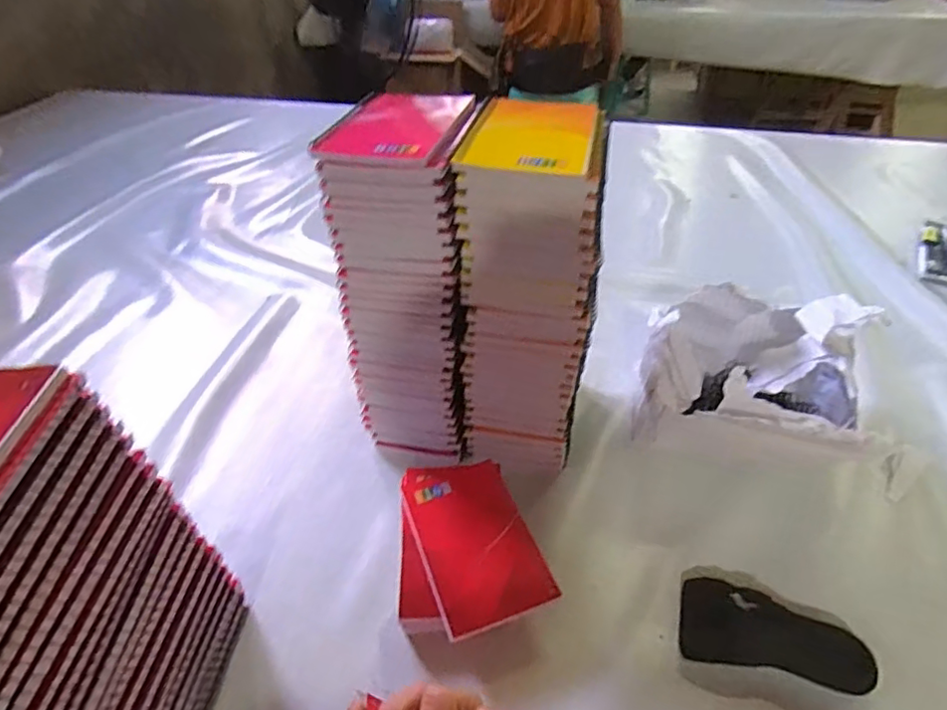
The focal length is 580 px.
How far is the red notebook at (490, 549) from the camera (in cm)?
44.2
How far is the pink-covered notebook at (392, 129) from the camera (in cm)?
42.2
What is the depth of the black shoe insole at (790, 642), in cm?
40.5
